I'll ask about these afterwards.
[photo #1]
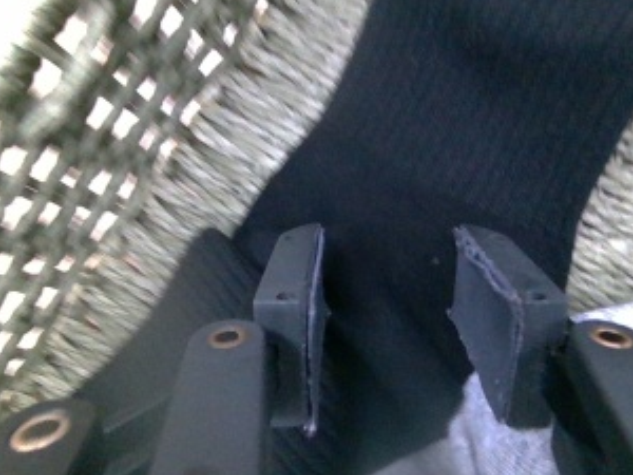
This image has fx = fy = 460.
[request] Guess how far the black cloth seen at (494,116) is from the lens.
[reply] The black cloth seen at (494,116) sits about 99 mm away.
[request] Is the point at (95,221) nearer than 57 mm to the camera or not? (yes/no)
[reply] No.
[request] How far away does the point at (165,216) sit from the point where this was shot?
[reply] Roughly 145 mm from the viewpoint.
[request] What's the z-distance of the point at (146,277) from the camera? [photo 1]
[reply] I'd estimate 146 mm.
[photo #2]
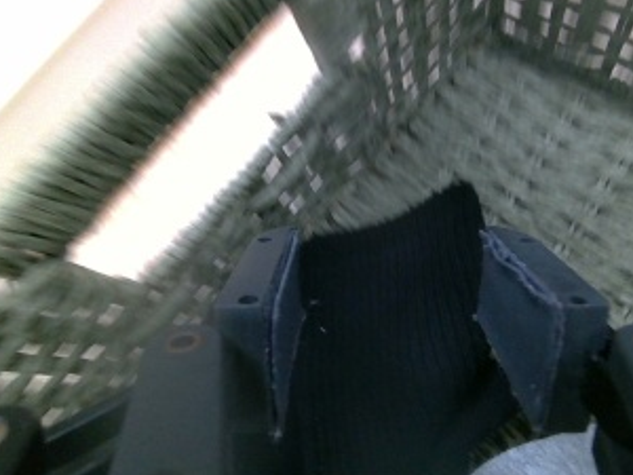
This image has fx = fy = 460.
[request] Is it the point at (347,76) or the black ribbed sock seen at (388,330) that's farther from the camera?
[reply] Probably the black ribbed sock seen at (388,330).
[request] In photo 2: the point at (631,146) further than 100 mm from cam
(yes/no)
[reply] Yes.
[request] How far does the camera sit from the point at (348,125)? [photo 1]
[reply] Depth: 114 mm.
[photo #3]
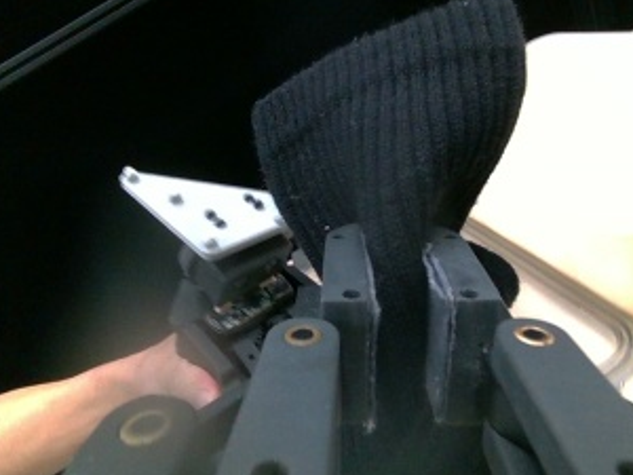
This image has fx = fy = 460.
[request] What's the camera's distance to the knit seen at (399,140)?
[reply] Its depth is about 94 mm.
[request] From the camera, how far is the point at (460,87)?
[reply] 91 mm or so.
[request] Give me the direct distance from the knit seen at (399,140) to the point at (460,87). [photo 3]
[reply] Estimated: 16 mm.
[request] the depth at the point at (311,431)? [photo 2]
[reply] About 159 mm.
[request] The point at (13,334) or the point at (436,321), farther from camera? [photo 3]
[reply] The point at (13,334) lies farther out.
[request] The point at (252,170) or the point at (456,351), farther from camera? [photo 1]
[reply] The point at (252,170).
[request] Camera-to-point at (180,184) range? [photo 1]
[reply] That's 145 mm.
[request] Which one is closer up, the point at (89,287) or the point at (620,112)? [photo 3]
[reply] The point at (620,112) is closer.
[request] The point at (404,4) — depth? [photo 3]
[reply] I'd estimate 1199 mm.
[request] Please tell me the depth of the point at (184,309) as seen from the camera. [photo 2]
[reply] Estimated at 149 mm.
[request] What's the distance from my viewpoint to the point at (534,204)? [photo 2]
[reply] That's 167 mm.
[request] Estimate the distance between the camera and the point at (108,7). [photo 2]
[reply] The point at (108,7) sits about 176 mm away.
